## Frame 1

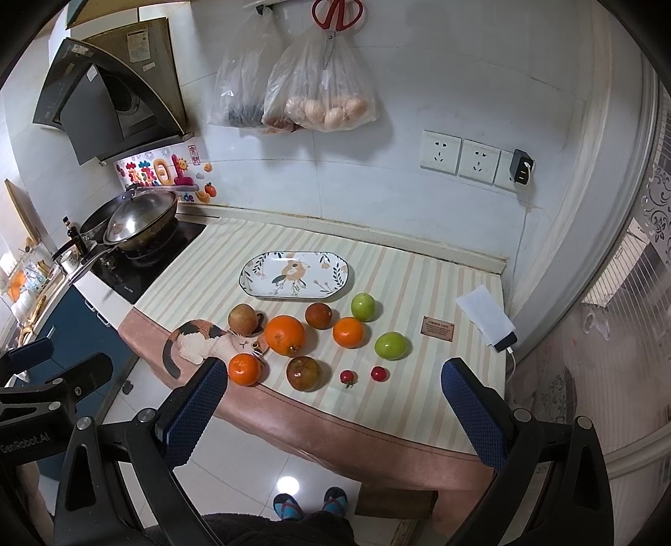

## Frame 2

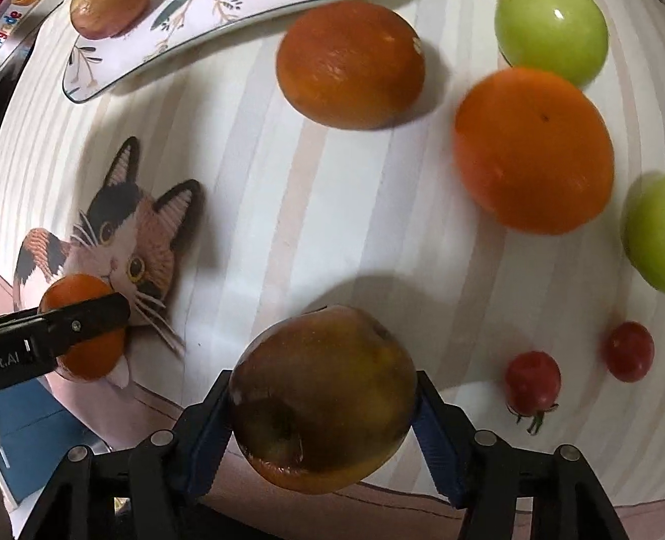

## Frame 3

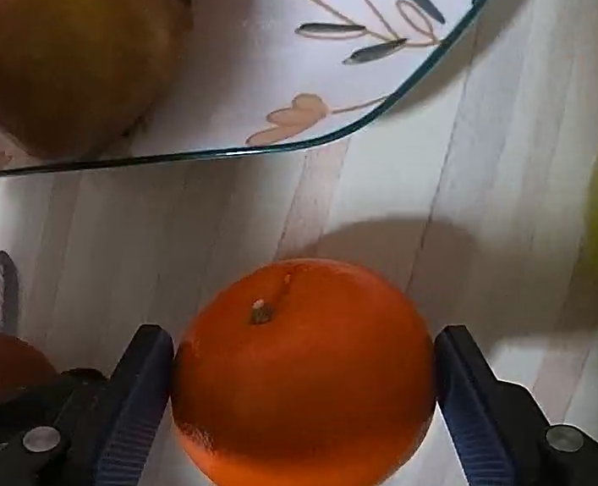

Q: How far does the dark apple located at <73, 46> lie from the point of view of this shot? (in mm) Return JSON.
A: {"result_mm": 113}
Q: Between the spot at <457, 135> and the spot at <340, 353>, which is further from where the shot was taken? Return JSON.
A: {"result": "spot at <457, 135>"}
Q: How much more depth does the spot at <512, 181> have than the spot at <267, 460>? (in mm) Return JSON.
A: {"result_mm": 41}
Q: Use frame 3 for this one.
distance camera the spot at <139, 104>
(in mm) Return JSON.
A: {"result_mm": 135}
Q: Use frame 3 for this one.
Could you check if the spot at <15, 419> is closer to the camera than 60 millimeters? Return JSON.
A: {"result": false}
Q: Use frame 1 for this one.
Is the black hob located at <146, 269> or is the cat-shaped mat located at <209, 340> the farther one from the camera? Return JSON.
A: {"result": "black hob"}
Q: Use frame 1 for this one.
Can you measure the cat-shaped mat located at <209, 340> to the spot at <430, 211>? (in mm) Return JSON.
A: {"result_mm": 626}
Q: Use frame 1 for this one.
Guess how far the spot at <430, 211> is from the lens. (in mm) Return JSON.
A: {"result_mm": 609}
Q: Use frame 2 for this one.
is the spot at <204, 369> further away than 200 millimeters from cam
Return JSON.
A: {"result": false}
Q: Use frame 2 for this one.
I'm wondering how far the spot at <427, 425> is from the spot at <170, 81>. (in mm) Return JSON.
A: {"result_mm": 223}
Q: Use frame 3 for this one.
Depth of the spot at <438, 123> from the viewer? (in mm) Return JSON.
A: {"result_mm": 144}
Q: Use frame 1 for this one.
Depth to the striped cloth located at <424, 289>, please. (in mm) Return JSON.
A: {"result_mm": 616}
